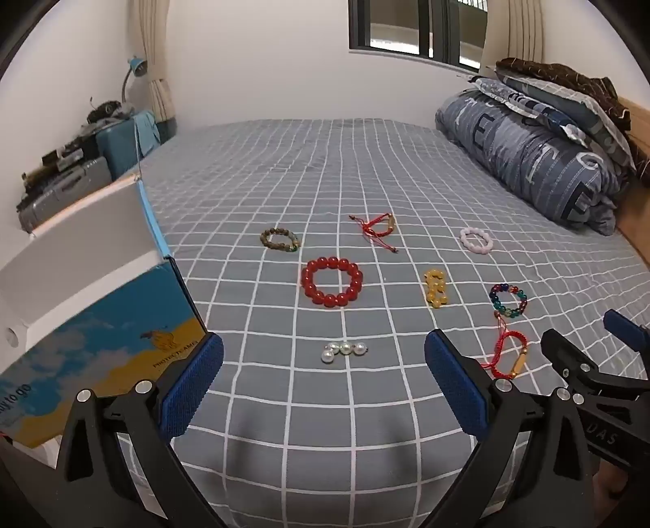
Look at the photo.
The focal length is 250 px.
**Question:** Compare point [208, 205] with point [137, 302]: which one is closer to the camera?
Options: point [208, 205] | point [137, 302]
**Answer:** point [137, 302]

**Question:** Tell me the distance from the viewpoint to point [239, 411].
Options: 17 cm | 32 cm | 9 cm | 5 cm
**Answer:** 17 cm

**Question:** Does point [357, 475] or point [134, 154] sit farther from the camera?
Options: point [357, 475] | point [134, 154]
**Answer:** point [134, 154]

